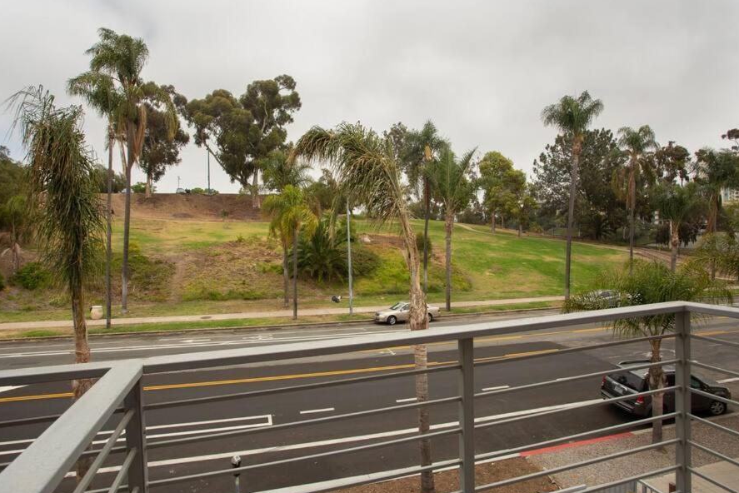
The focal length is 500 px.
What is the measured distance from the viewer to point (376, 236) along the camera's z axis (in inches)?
1624

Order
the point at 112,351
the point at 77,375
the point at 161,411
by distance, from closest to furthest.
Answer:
the point at 77,375 → the point at 161,411 → the point at 112,351

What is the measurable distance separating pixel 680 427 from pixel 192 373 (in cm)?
1388

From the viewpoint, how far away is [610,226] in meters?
65.4

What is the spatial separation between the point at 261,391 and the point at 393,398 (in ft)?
34.9

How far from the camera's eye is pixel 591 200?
6559cm

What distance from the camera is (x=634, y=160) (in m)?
35.0

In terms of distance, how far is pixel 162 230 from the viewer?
133 feet

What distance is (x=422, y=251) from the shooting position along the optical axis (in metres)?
38.9

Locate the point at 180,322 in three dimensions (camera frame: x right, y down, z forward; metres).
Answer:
(-9.03, 3.63, 23.47)

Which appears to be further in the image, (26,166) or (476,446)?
(476,446)

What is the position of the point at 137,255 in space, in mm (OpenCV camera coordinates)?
(-15318, 576, 32403)

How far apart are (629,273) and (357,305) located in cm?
1896

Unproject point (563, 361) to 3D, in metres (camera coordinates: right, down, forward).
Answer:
(6.07, 3.58, 15.78)

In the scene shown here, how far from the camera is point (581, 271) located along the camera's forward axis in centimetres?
4262

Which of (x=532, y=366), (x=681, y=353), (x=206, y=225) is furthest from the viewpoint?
(x=206, y=225)

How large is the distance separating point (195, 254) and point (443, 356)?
24.7 m

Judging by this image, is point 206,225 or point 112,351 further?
point 206,225

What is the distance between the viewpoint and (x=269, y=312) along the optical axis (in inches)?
1041

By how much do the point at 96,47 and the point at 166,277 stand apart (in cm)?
1482

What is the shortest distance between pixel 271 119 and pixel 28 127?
53550 mm

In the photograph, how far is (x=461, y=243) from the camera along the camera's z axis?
155ft

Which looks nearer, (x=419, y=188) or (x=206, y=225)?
(x=419, y=188)
